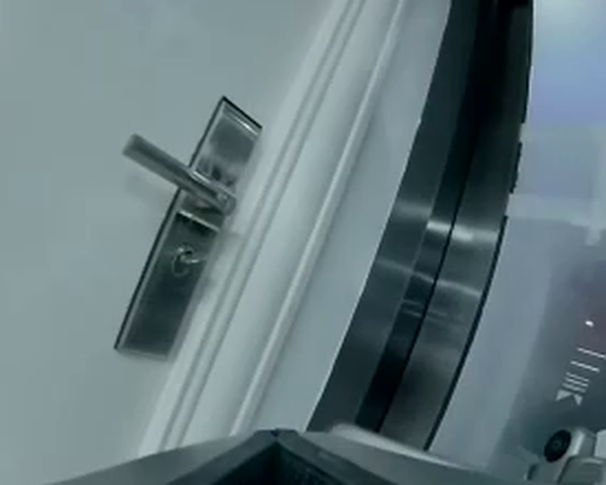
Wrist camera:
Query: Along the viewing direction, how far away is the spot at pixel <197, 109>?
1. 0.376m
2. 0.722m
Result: 1. 0.376m
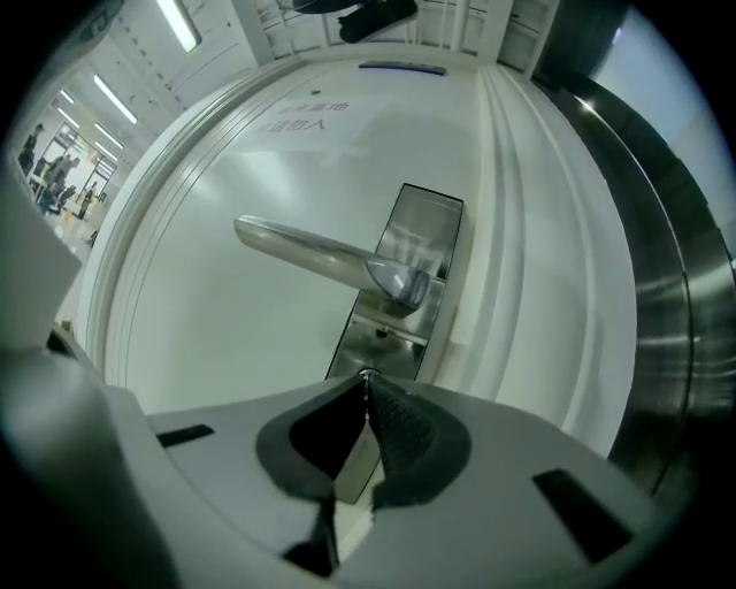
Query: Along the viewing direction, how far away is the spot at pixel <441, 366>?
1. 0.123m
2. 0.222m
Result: 1. 0.123m
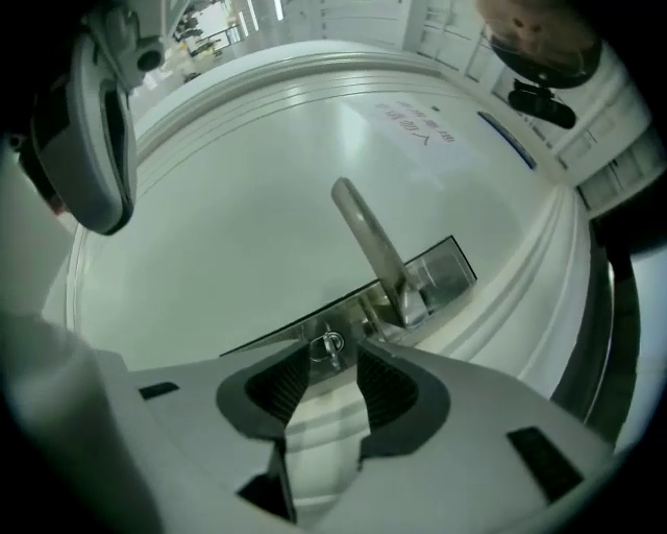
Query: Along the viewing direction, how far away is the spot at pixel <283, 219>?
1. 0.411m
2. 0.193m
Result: 2. 0.193m
